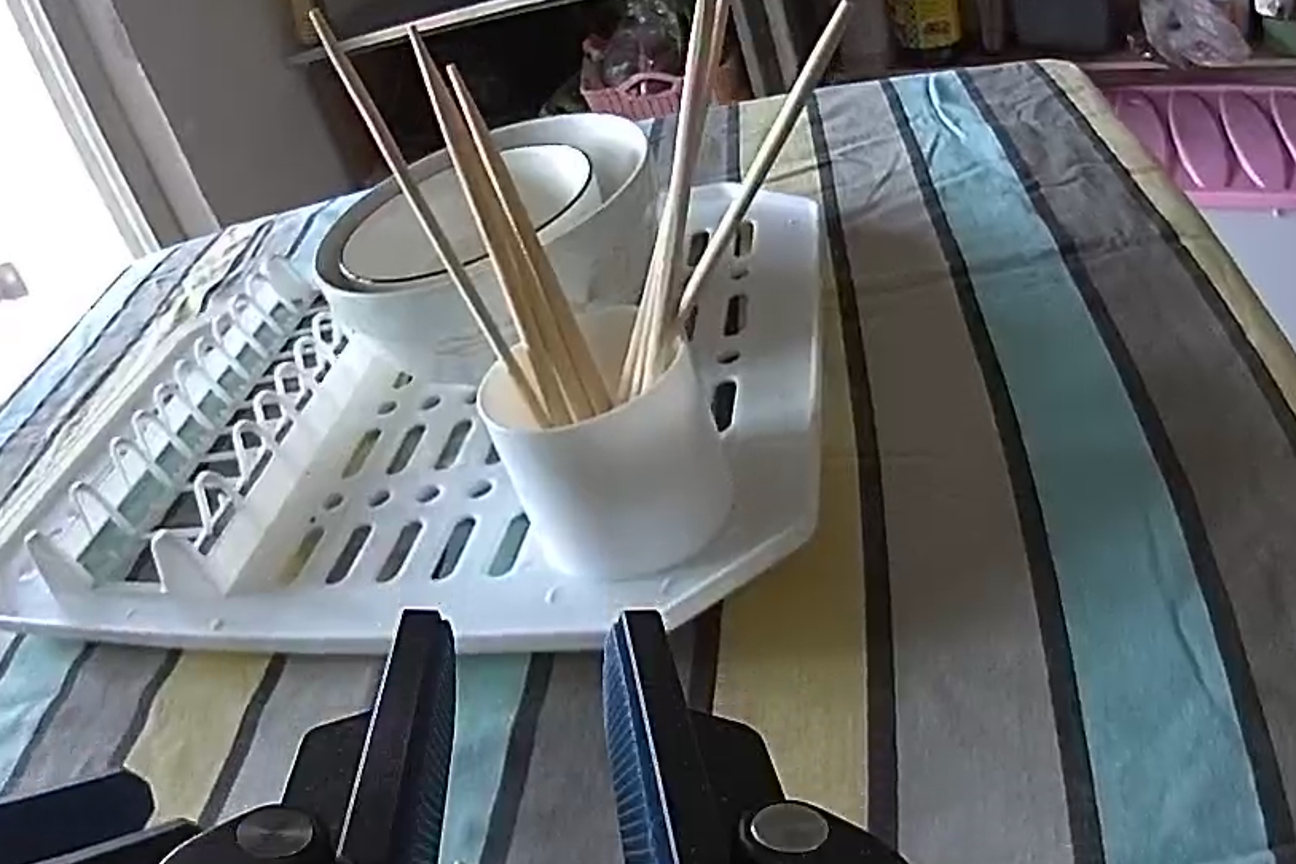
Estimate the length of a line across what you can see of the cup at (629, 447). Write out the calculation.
Physical size ≈ 6.2 cm
Opposite edges: (516, 490), (710, 417)
Size in pixels = √((710 − 516)² + (490 − 417)²) = 207 px
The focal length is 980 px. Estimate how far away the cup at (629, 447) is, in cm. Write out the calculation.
Distance = focal length × physical size ÷ size in pixels = 980 × 6.2 ÷ 207 = 29.4 cm
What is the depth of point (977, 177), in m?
0.45
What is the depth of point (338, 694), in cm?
31.5
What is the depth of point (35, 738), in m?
0.34
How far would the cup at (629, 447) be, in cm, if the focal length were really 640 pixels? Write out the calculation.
Distance = focal length × physical size ÷ size in pixels = 640 × 6.2 ÷ 207 = 19.2 cm
